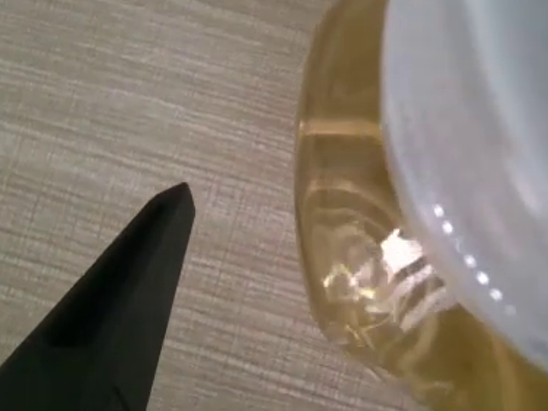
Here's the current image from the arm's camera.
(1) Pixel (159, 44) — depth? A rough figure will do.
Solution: Looks like 21 centimeters.
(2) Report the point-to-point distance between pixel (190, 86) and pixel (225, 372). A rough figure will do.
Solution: The distance is about 12 centimeters.
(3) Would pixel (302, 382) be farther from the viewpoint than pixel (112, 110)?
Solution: No
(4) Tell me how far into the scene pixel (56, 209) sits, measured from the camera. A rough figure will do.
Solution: Estimated at 21 centimeters.
